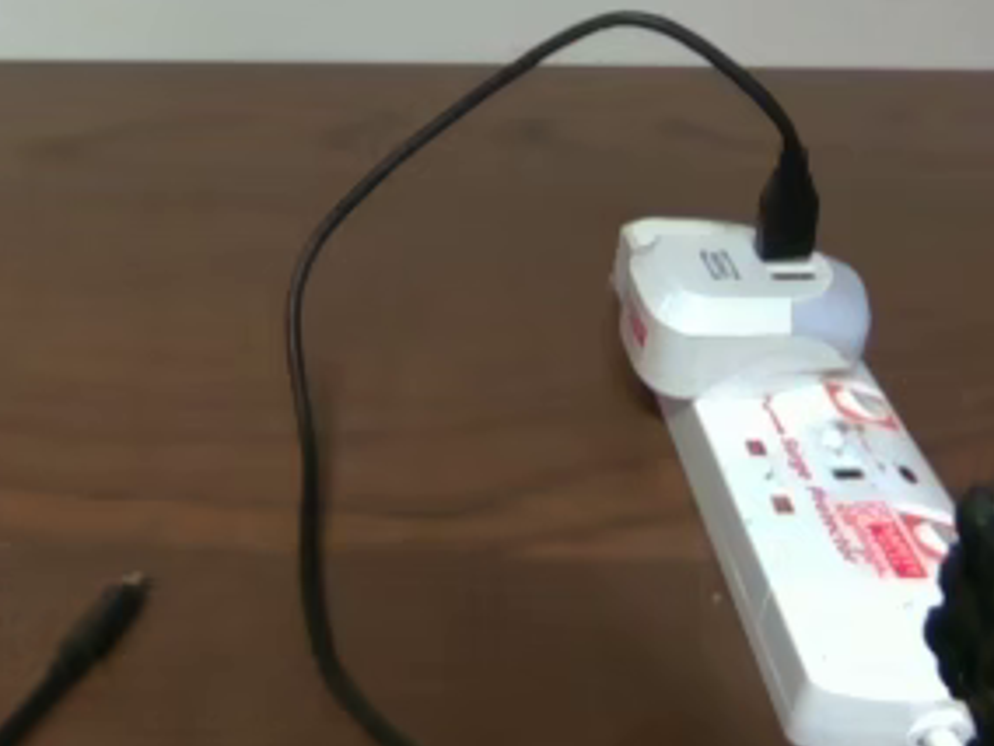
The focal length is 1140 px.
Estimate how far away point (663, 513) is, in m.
0.331
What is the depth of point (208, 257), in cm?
44.5
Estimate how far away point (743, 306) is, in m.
0.320
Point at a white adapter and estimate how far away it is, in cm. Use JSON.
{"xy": [824, 502], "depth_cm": 28.5}
